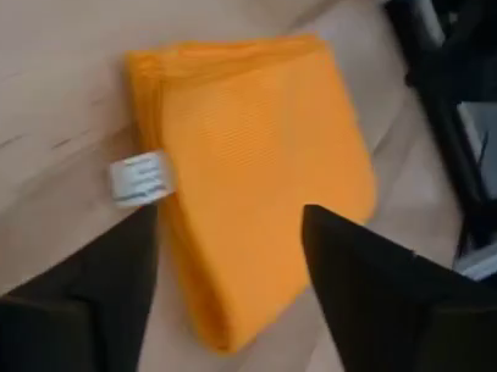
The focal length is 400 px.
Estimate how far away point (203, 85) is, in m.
0.201
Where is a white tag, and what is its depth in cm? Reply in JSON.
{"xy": [139, 178], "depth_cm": 17.1}
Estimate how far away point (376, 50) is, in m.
0.422
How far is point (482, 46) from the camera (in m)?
0.314
